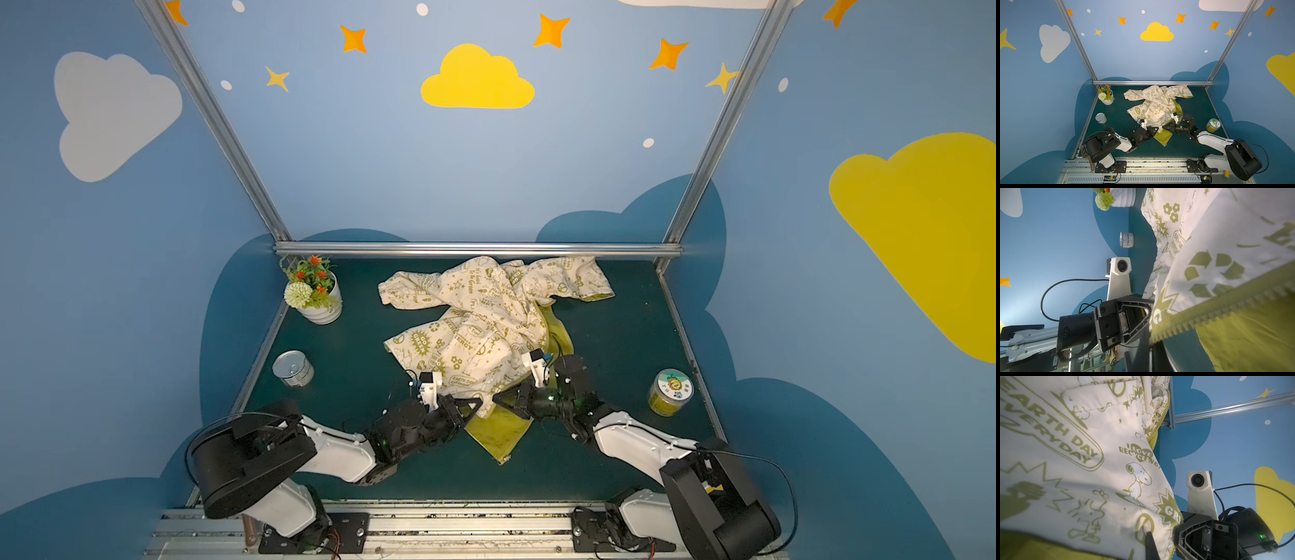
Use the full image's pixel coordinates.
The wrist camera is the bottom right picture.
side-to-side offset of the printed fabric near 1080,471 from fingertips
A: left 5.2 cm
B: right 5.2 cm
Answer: A: left 5.2 cm
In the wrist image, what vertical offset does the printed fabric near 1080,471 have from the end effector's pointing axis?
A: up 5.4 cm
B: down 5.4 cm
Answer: A: up 5.4 cm
